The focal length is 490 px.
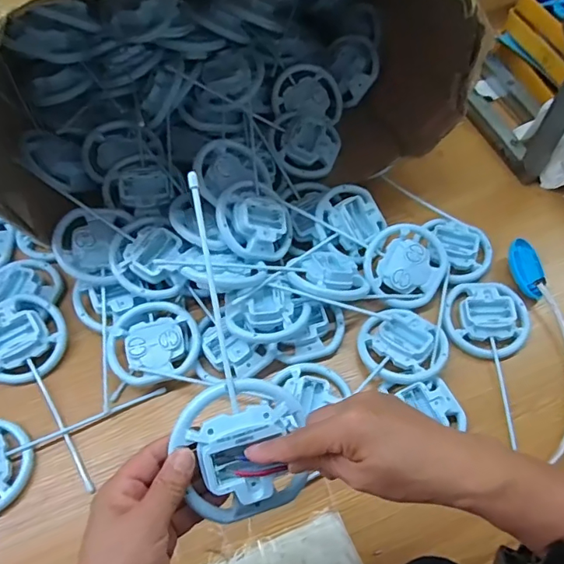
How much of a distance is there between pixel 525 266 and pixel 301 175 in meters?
0.314

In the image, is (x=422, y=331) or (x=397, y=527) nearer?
(x=397, y=527)

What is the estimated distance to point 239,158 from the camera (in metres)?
0.656

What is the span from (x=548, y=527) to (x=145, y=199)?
21.86 inches

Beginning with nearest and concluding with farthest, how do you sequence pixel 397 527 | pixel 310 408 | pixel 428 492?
1. pixel 428 492
2. pixel 397 527
3. pixel 310 408

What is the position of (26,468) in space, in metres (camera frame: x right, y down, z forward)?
(-0.279, 0.209, 0.549)

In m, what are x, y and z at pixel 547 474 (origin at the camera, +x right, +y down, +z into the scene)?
(0.161, 0.118, 0.280)

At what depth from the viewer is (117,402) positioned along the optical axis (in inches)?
23.32

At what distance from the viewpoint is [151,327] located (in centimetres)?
59.3

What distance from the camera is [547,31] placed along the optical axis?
72.3cm

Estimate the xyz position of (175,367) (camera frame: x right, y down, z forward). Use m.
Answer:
(-0.122, 0.102, 0.577)

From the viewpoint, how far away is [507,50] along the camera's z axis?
77.7 cm

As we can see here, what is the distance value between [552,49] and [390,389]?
1.838 feet

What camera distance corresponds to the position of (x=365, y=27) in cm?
75.7

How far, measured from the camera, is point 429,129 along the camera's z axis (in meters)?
0.705

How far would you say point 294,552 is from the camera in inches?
18.72

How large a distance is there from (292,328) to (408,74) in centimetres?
40.6

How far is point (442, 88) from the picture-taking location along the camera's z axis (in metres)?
0.677

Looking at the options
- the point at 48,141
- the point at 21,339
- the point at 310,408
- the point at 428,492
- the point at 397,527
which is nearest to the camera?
the point at 428,492

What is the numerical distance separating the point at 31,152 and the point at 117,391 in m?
0.334

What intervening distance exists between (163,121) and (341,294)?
356mm

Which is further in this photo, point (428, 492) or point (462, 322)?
point (462, 322)
